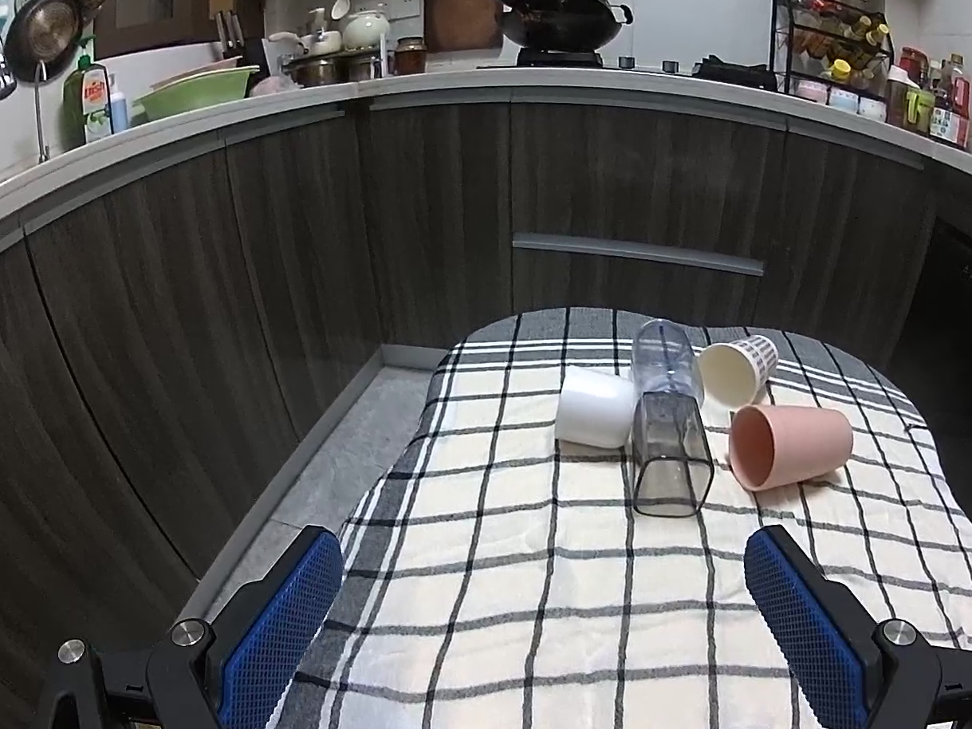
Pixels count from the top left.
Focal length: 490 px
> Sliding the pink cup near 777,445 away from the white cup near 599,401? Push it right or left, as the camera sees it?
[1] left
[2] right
2
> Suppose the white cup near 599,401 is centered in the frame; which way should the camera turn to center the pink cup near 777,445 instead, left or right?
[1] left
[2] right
2
